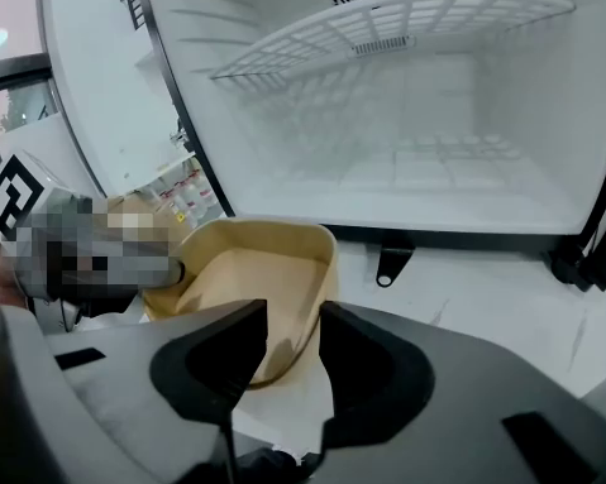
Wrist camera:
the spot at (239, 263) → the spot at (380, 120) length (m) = 0.297
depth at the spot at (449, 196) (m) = 0.152
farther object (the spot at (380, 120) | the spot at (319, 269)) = spot at (380, 120)
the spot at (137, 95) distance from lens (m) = 1.666
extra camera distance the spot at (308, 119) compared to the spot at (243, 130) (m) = 0.084
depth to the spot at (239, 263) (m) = 0.197
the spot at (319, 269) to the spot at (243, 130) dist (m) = 0.202
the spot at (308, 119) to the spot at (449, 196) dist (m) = 0.270
